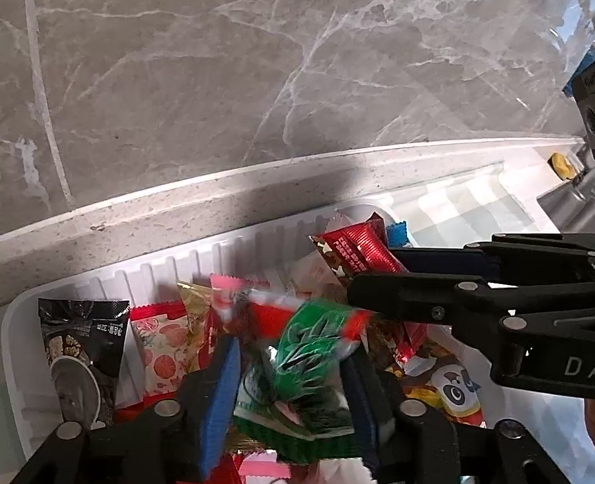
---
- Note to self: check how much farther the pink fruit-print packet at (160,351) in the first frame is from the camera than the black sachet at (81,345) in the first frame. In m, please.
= 0.033
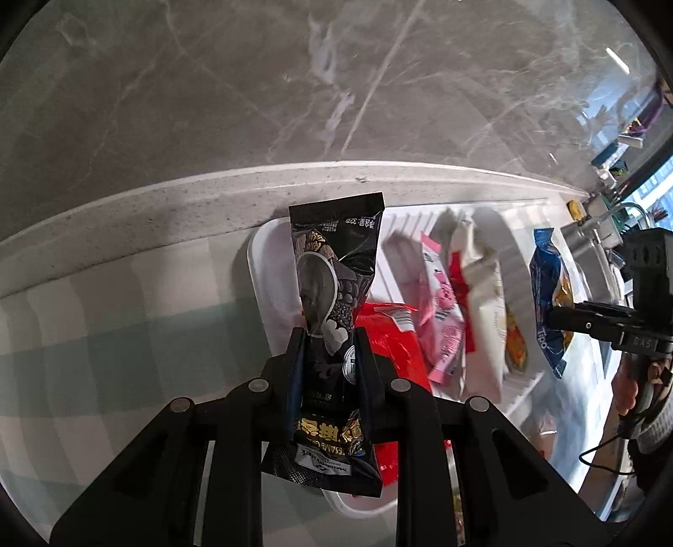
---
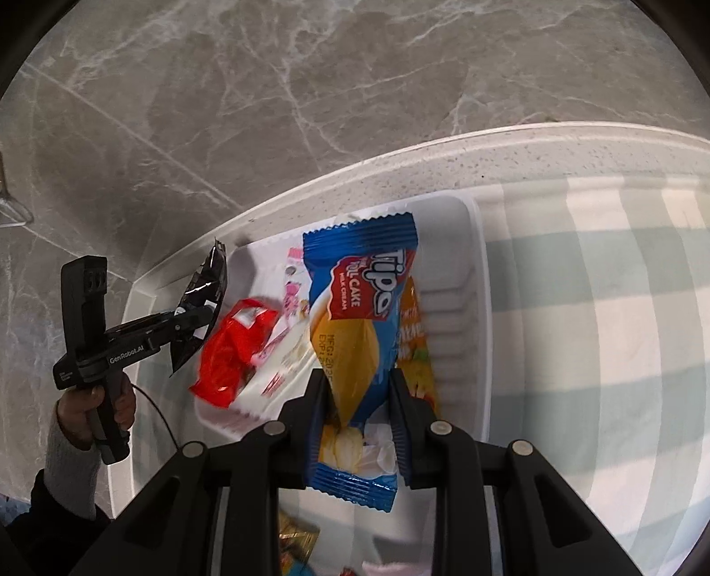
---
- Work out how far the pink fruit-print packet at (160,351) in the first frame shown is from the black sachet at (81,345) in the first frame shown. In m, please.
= 0.046
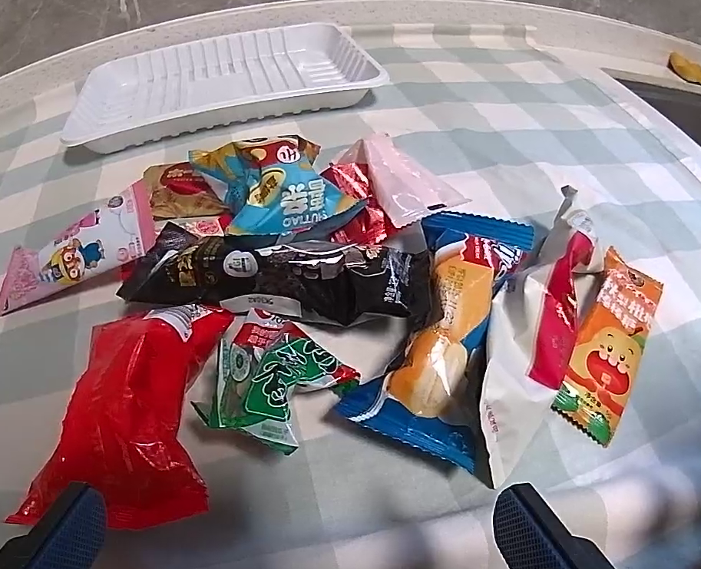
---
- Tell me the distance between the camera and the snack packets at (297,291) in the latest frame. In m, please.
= 0.215
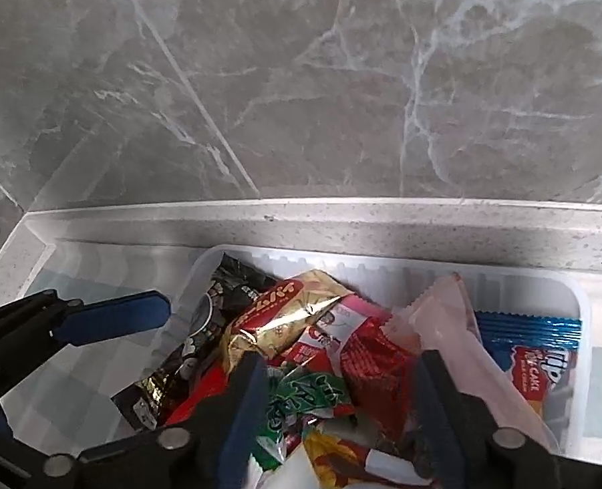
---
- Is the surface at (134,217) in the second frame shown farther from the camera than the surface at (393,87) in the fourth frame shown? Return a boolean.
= False
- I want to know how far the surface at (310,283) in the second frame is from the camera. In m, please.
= 0.100
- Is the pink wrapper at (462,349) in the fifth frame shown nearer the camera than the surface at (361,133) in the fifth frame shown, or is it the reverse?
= pink wrapper at (462,349) in the fifth frame shown
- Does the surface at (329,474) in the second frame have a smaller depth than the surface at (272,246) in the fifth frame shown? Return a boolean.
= True
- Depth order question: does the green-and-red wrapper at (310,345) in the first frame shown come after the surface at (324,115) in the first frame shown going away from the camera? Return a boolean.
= False
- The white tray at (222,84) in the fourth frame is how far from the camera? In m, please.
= 0.441
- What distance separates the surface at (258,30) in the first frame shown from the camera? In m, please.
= 0.130
